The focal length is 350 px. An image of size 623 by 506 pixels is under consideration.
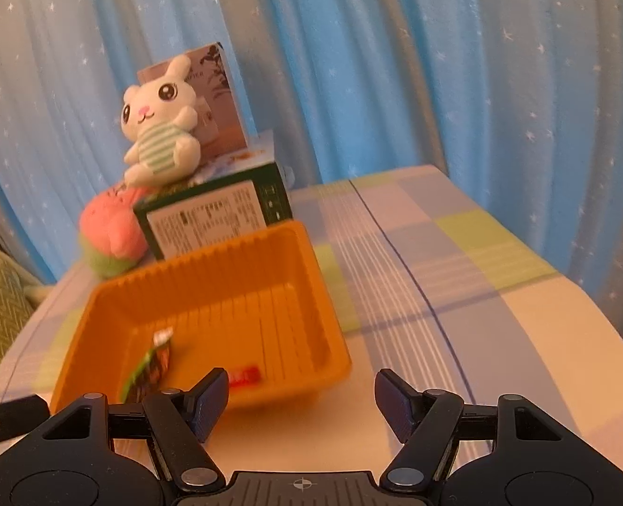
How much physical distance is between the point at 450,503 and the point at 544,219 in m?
0.820

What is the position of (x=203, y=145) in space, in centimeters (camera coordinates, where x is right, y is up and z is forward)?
(-17.0, 17.5, 52.9)

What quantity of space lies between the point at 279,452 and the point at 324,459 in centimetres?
3.7

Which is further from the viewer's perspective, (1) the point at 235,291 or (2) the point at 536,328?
(1) the point at 235,291

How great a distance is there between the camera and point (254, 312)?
378 millimetres

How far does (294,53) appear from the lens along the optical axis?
607mm

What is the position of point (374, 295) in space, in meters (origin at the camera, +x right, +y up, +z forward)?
(0.067, -0.044, 0.367)

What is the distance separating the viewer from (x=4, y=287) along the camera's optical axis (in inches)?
35.53

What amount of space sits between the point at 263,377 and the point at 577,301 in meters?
0.327

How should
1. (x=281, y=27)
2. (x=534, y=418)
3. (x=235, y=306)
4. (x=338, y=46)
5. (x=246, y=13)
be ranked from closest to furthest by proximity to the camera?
(x=534, y=418) → (x=235, y=306) → (x=246, y=13) → (x=281, y=27) → (x=338, y=46)

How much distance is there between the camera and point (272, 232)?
0.380 metres

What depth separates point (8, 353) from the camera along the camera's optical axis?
41.9 cm

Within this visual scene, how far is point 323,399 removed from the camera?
0.274 meters

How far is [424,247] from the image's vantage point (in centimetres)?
42.2

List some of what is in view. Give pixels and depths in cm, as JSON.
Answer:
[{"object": "white bunny plush", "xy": [159, 122], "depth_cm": 42.0}, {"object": "small red packet", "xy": [244, 374], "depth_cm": 30.2}, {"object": "green carton", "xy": [213, 215], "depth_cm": 44.5}, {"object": "orange plastic tray", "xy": [303, 267], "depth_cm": 32.7}]

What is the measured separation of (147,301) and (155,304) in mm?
10

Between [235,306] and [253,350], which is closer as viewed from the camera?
[253,350]

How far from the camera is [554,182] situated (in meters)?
0.635
